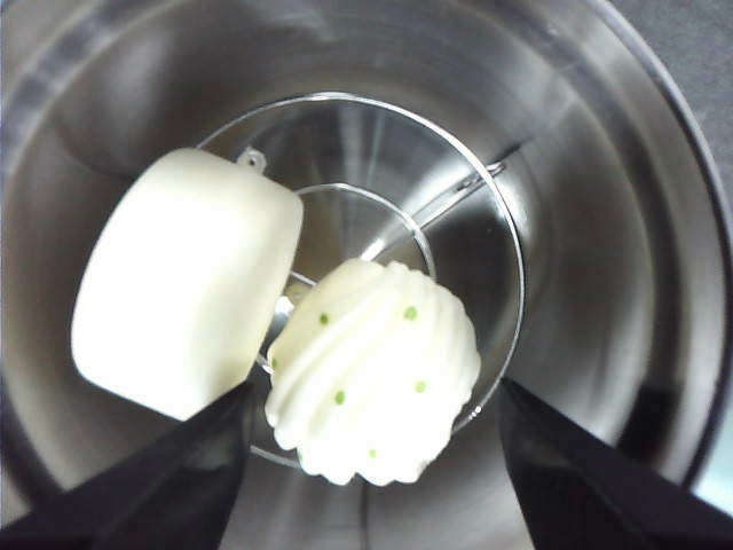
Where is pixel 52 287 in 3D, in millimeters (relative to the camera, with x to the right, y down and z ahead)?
(-84, 4, 135)

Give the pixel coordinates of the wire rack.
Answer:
[494,246]

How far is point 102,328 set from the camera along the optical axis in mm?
108

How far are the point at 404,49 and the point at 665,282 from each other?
3.63 inches

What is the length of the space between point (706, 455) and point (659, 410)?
0.043 ft

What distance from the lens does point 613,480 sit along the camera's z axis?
3.09 inches

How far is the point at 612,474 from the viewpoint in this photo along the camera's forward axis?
8.0 cm

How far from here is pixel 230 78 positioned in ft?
0.490

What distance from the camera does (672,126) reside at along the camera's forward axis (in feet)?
0.393

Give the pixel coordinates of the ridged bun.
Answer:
(371, 367)

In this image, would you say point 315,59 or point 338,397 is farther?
point 315,59

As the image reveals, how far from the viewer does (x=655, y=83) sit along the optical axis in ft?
0.390

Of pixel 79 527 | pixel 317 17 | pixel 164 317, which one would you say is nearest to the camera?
pixel 79 527

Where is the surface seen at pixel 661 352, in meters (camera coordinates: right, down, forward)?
(0.068, 0.019, 0.124)

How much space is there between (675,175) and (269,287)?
0.097m

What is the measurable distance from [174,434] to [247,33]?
105mm

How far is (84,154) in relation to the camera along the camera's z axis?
5.46 inches

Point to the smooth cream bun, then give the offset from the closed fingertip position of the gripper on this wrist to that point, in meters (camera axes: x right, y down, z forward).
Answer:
(183,280), offset (-0.040, -0.028, -0.019)

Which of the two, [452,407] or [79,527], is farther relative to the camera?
[452,407]

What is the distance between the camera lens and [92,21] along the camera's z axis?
12.2 centimetres
